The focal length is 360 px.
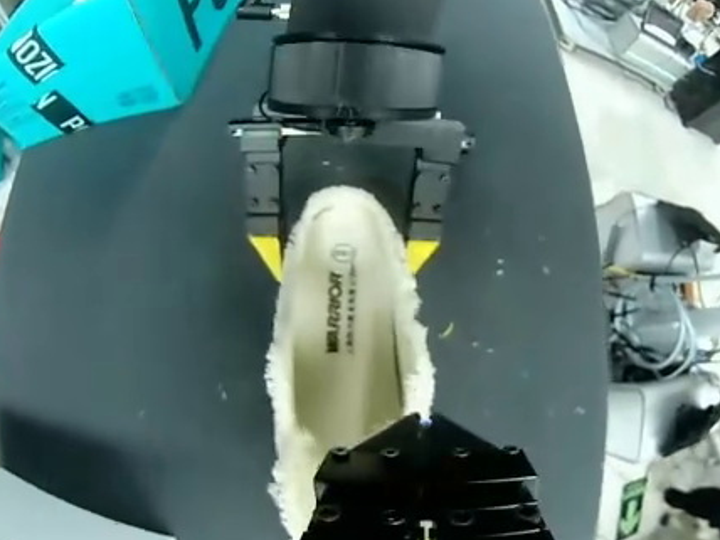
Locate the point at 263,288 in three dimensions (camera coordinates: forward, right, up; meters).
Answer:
(0.254, -0.071, -0.013)

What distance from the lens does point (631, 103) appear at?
130.4 centimetres

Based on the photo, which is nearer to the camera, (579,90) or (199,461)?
(199,461)

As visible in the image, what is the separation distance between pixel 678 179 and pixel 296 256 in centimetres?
199.6

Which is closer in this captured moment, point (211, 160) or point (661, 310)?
point (211, 160)

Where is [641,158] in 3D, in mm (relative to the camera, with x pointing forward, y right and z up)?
(1226, 1287, 559)

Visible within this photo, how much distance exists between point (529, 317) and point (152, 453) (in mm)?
326

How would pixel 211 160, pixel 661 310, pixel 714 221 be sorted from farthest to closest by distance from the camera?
pixel 714 221 → pixel 661 310 → pixel 211 160

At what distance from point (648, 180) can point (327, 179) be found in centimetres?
165.4

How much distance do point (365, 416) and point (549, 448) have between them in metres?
0.166

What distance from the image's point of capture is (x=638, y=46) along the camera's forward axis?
106.3cm

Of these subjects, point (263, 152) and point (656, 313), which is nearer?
point (263, 152)

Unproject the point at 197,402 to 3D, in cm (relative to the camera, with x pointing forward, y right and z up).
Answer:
(23.2, -12.4, -9.4)

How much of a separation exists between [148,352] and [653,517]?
1874mm

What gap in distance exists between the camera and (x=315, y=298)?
8.86 inches

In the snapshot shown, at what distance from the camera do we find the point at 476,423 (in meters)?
0.242

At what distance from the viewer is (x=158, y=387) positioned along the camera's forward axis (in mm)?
231

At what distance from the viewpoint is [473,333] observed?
25.7 centimetres

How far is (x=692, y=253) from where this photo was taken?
29.64 inches

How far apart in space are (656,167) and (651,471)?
1441mm

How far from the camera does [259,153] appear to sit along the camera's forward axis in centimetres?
18.7

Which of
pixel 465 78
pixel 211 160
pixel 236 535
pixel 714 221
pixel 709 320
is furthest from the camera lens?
pixel 714 221

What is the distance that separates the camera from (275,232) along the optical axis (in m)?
0.206
